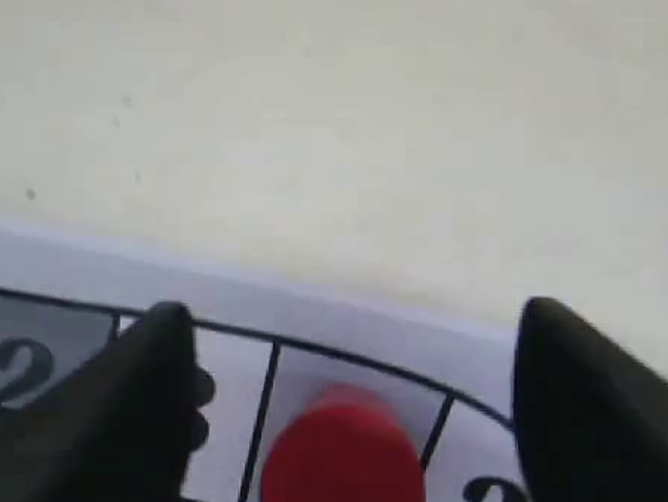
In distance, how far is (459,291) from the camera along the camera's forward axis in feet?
0.685

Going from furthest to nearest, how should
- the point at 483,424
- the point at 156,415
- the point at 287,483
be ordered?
the point at 483,424 > the point at 287,483 > the point at 156,415

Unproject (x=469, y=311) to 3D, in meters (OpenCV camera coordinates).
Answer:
(0.038, 0.017, 0.208)

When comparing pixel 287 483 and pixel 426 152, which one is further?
pixel 426 152

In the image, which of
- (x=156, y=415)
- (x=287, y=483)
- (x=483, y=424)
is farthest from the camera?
(x=483, y=424)

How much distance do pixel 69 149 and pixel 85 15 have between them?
0.041 m

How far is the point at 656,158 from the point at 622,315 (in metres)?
0.046

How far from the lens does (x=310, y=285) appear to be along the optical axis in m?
0.209

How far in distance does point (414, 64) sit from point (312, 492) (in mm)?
121

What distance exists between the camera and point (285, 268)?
21.0 cm

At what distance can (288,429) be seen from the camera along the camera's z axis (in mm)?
156

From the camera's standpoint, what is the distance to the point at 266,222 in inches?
8.29

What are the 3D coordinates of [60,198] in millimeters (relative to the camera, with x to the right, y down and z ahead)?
(-79, -15, 212)

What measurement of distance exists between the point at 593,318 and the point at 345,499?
3.70 inches

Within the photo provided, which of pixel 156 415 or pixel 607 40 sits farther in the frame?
pixel 607 40

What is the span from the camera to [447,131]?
21.1 cm

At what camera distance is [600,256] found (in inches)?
8.21

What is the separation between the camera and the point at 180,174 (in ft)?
0.694

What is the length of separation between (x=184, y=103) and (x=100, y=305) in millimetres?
63

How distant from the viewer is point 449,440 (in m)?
0.207

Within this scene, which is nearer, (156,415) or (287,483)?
(156,415)

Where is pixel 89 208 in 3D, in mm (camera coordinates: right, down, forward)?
(-71, -12, 212)

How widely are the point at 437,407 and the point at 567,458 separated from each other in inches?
4.21
